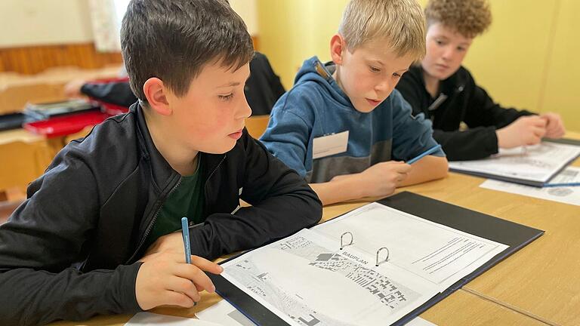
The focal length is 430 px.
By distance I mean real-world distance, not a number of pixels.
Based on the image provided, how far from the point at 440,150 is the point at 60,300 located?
1089 millimetres

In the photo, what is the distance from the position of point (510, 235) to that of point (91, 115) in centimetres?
212

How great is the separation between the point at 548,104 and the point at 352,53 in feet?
6.15

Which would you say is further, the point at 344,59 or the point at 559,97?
the point at 559,97

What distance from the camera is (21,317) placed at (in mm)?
619

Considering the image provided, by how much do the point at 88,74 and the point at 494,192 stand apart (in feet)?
12.3

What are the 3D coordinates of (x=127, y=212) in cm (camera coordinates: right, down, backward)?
(-29, 9, -79)

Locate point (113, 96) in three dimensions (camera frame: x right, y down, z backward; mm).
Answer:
(-897, -340, -2213)

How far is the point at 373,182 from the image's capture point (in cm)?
113

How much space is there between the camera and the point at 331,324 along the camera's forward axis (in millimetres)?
607

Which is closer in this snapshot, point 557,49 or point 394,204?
point 394,204

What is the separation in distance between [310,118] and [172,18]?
0.55 m

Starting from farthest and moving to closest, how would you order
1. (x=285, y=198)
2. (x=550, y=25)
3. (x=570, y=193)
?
(x=550, y=25) > (x=570, y=193) > (x=285, y=198)

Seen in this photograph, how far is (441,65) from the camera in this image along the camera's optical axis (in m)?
1.65

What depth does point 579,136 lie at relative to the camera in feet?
5.78

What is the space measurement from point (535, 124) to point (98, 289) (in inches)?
60.7

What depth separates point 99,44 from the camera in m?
3.99

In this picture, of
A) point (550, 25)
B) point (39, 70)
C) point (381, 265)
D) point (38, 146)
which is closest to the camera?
point (381, 265)

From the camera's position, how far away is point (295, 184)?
3.28 feet

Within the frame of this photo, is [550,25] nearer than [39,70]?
Yes

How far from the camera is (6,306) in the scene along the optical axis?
0.62 m

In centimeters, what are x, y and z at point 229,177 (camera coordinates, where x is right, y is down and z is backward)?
(-13, 3, -97)

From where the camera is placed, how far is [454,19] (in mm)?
1568
